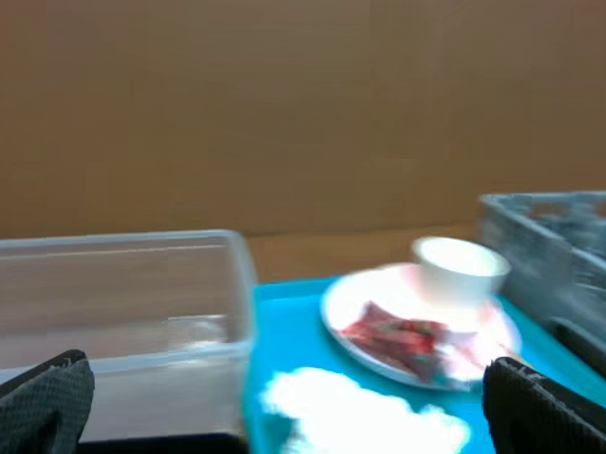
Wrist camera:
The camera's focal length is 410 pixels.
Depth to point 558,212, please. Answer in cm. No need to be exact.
Depth: 58 cm.
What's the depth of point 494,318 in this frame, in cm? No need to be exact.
Estimated at 39 cm.
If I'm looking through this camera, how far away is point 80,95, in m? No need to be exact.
Approximately 0.51 m.
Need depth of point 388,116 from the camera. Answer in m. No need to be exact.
Looks like 0.61 m.
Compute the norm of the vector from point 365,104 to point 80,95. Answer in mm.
It's about 384 mm.
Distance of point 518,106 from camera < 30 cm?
no
